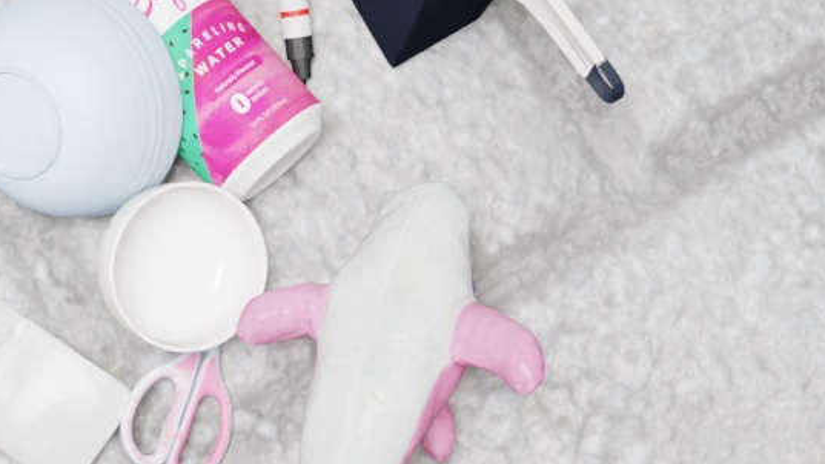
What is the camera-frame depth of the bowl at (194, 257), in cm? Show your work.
Opposite edges: (182, 182), (182, 353)
Real size across the line of sight ≈ 10.6 cm
Apparent size = 353 - 182 = 171 px
Focal length ≈ 1410 px
Depth = focal length * real size / apparent size = 1410 * 10.6 / 171 = 87.4 cm
